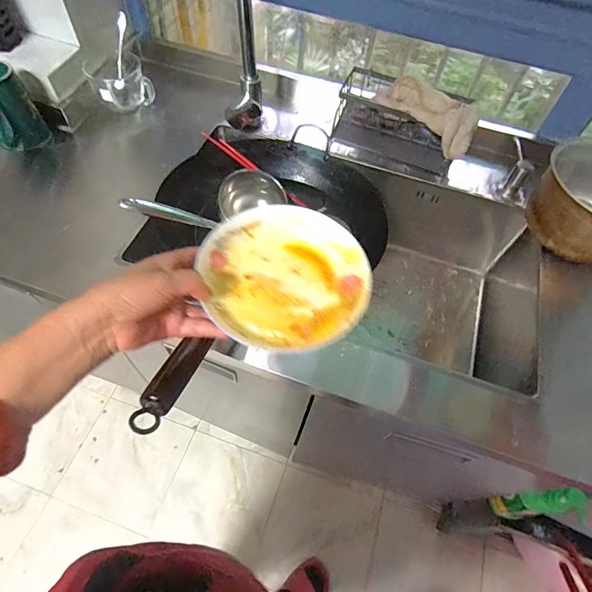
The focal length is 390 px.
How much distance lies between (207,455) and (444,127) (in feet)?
3.515

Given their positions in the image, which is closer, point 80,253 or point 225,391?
point 80,253

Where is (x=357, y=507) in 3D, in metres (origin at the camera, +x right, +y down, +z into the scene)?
(0.182, 0.631, 1.176)

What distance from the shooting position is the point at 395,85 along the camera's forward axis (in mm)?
718

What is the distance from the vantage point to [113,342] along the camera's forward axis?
0.325m

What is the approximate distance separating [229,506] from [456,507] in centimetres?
65.4

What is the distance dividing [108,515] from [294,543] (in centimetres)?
53.4

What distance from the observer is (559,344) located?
28.32 inches

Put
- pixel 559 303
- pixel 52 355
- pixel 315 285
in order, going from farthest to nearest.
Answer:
1. pixel 559 303
2. pixel 315 285
3. pixel 52 355

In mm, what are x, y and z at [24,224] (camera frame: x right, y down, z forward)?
(-571, -151, 831)

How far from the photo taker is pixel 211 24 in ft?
3.980

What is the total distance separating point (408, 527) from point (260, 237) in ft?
3.568

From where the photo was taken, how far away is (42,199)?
0.823 metres

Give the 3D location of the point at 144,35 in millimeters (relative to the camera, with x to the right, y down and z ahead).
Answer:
(-327, -564, 855)

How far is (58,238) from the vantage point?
34.75 inches

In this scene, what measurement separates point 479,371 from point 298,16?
1.248 meters

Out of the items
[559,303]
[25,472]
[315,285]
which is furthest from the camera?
[25,472]

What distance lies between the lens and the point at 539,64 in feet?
2.290

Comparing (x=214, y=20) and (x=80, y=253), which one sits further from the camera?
(x=214, y=20)

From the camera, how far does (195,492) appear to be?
1157mm

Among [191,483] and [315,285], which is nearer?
[315,285]

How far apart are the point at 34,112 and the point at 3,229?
0.256 metres

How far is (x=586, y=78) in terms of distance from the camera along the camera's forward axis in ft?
2.139
